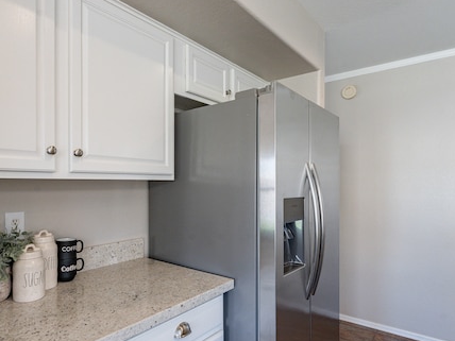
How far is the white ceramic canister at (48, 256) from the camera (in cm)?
121.0
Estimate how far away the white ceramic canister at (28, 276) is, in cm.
108.0
